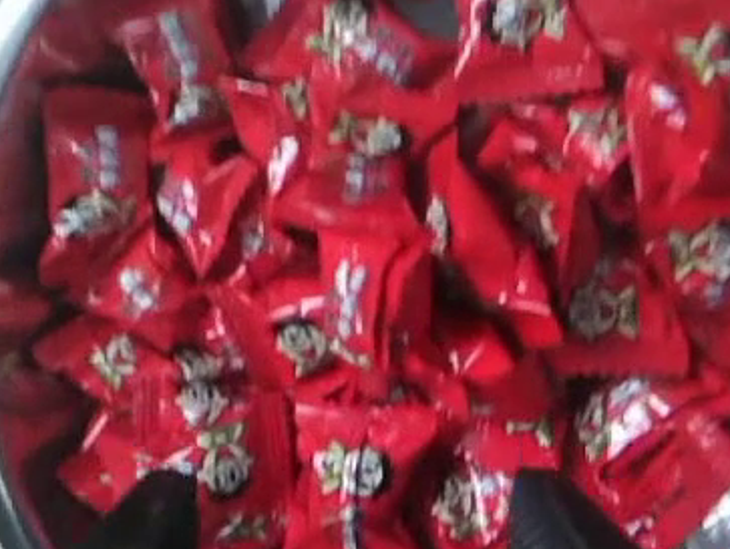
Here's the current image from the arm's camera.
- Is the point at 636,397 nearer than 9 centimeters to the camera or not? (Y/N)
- N
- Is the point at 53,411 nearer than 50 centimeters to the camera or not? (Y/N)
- Y
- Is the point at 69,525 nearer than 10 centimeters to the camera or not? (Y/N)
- N
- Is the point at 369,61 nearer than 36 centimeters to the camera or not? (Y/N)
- Y
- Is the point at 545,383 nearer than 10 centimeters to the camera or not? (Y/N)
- N
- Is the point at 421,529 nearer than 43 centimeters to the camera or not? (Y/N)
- Y
